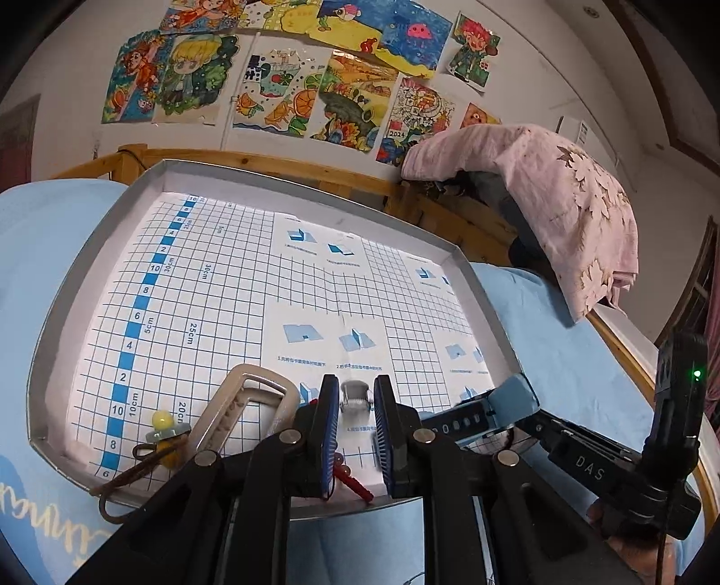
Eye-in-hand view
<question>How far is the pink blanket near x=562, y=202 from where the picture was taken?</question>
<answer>39.3cm</answer>
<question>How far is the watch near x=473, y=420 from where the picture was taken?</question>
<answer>12.9cm</answer>
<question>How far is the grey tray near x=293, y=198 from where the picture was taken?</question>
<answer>25.0cm</answer>
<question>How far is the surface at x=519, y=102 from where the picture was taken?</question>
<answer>85.3cm</answer>
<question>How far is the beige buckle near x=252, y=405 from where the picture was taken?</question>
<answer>13.6cm</answer>
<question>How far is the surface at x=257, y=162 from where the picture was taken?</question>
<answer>79.5cm</answer>
